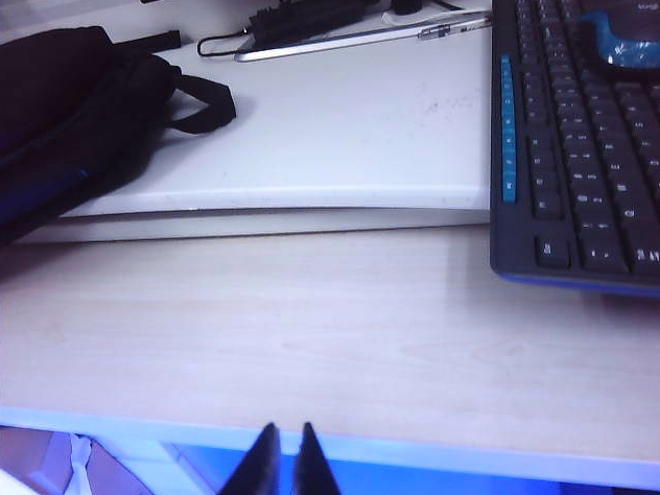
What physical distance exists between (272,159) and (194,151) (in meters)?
0.08

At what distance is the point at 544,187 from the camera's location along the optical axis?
0.794ft

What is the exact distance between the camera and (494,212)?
23.9cm

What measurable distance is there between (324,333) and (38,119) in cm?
28.4

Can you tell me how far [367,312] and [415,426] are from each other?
0.08 metres

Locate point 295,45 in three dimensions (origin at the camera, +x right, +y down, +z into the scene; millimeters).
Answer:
(-43, -249, 587)

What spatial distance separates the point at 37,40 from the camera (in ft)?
1.56

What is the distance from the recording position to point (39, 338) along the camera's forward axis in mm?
361

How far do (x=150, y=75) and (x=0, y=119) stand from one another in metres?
0.15

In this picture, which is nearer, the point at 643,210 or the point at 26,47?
the point at 643,210

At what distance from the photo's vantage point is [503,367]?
253 mm

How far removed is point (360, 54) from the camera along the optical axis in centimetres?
51.8

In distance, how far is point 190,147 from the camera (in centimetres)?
42.5

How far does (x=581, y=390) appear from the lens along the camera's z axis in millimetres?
234

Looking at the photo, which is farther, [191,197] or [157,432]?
[191,197]

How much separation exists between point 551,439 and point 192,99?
451 millimetres

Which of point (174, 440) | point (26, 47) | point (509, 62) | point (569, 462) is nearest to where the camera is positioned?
point (569, 462)

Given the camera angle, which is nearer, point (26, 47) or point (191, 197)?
point (191, 197)

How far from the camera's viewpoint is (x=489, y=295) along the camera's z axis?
0.29 meters

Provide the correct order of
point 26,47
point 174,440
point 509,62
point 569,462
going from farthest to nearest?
1. point 26,47
2. point 509,62
3. point 174,440
4. point 569,462

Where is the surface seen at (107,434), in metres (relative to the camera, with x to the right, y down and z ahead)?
(-0.138, 0.116, 0.298)

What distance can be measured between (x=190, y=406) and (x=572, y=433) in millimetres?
204

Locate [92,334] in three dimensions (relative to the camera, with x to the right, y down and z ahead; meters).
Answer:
(-0.173, 0.064, 0.351)
